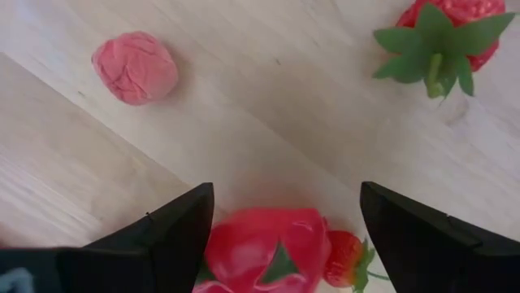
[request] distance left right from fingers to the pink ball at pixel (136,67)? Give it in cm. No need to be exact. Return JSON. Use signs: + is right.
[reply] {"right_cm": -6}
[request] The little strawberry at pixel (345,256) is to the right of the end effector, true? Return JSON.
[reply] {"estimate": true}
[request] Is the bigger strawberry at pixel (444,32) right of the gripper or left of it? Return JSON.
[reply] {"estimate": "right"}
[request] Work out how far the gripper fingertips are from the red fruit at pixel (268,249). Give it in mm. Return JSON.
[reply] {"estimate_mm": 28}
